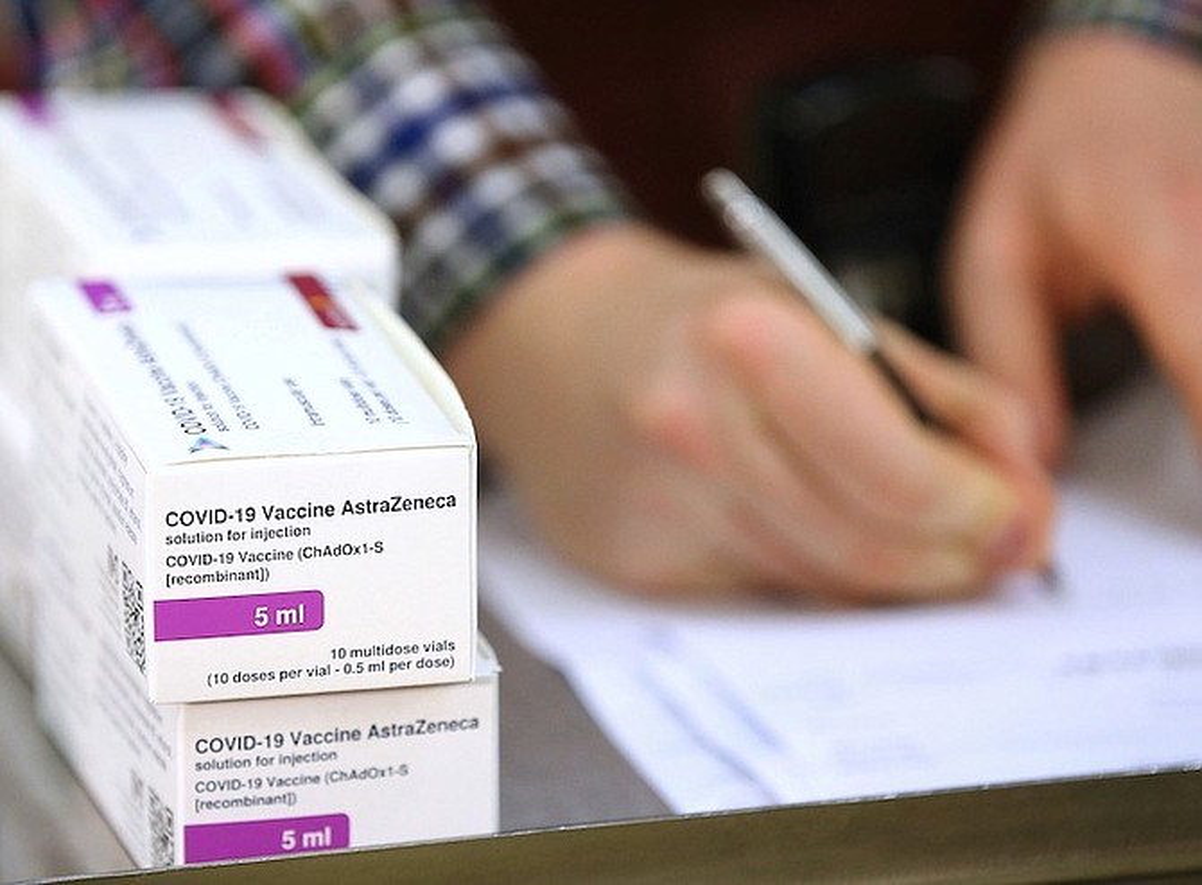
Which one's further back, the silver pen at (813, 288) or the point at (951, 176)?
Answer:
the point at (951, 176)
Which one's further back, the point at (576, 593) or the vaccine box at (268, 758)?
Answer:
the point at (576, 593)
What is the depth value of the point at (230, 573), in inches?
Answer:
19.2 inches
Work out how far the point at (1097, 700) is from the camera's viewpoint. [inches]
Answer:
24.0 inches
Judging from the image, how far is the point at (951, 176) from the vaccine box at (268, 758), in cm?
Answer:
39.5 centimeters
